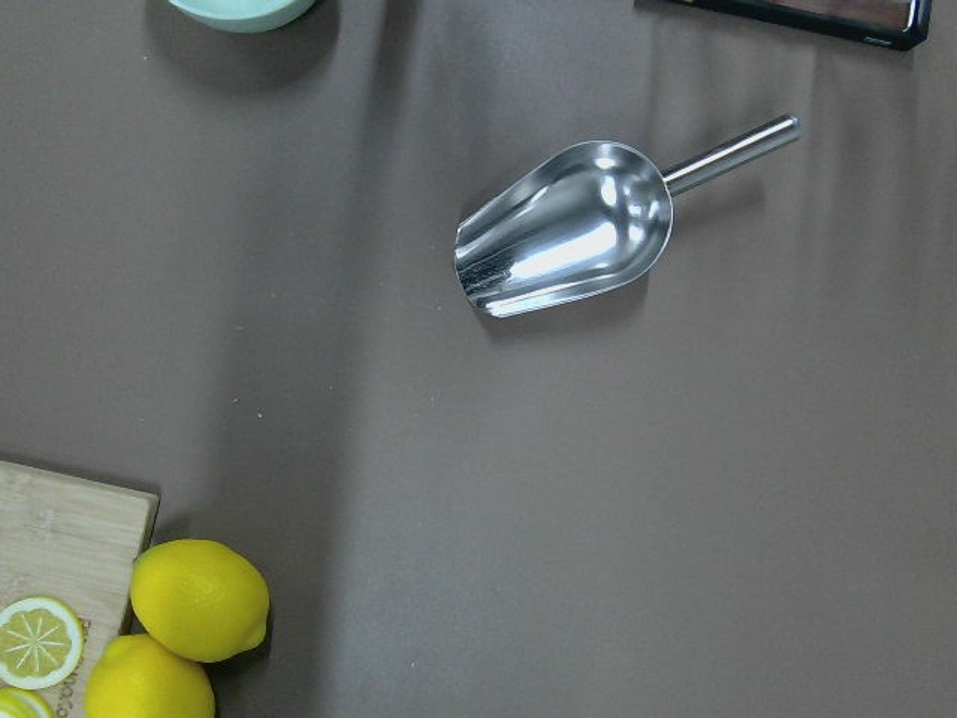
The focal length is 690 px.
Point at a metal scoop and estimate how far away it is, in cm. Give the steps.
Location: (579, 228)
Opposite edges: (460, 284), (795, 116)
Span in the image = √((795 − 460)² + (284 − 116)²) = 375 px
Actual span ≈ 24.3 cm
Depth = focal length × actual span ÷ span in the image = 690 × 24.3 ÷ 375 = 44.7 cm
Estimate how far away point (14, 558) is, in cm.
44.8
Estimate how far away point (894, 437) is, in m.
0.50
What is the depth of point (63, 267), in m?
0.47
